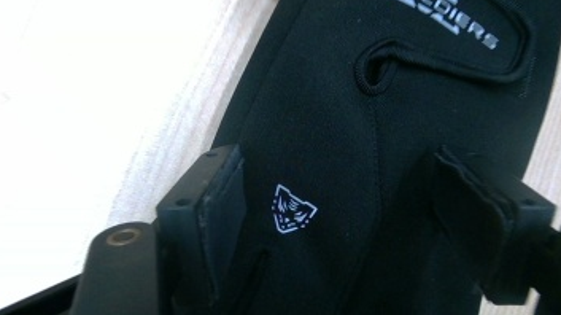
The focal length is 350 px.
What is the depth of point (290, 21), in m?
0.10
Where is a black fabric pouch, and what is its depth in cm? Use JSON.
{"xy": [396, 70], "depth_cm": 10.0}
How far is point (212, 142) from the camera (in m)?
0.12
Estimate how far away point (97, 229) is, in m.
0.11
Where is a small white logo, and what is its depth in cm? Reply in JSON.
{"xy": [294, 212], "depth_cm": 9.7}
